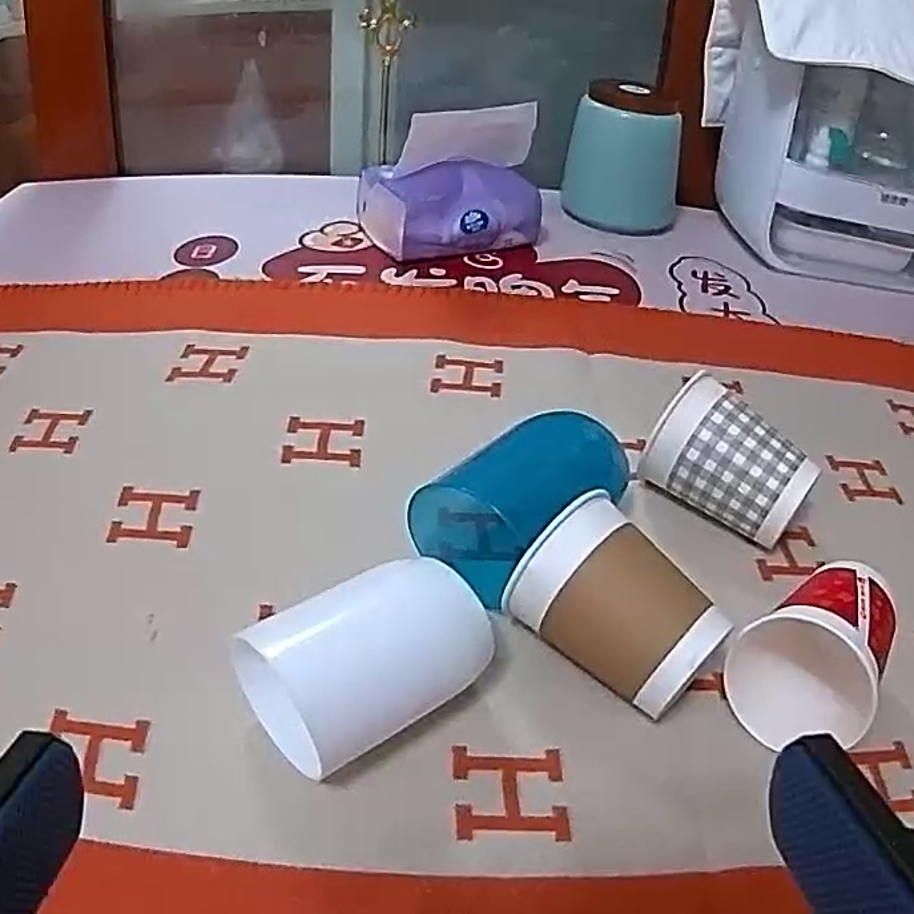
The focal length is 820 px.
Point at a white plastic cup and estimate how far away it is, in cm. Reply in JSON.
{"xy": [335, 673], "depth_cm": 29.3}
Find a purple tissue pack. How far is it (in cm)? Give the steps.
Position in the image: (454, 205)
Edges: (357, 218), (541, 197)
Size in pixels = √((541 - 357)² + (218 - 197)²) = 185 px
Real size ≈ 16.0 cm
Distance = focal length · real size / size in pixels = 820 · 16.0 / 185 = 70.9 cm
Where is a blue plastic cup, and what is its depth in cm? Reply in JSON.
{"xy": [475, 516], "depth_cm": 36.9}
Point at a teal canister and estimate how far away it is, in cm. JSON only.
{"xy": [623, 144], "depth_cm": 68.2}
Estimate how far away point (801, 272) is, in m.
0.708
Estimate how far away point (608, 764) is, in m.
0.328
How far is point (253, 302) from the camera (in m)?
0.598
